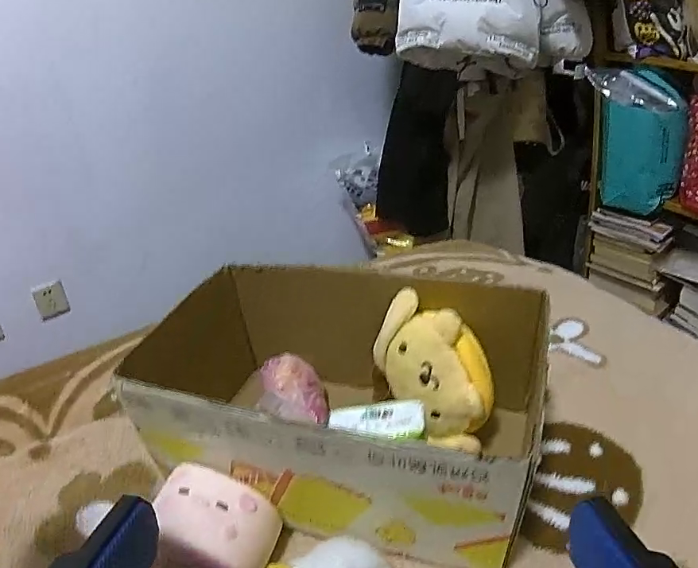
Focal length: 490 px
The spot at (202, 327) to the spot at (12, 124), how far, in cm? 101.9
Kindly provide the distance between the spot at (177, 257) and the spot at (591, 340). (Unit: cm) 109.7
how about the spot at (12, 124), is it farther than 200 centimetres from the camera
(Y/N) N
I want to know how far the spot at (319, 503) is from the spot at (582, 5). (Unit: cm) 112.1
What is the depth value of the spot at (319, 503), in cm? 25.5
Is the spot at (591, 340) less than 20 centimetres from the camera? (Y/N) N
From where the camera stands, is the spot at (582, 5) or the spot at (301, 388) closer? spot at (301, 388)
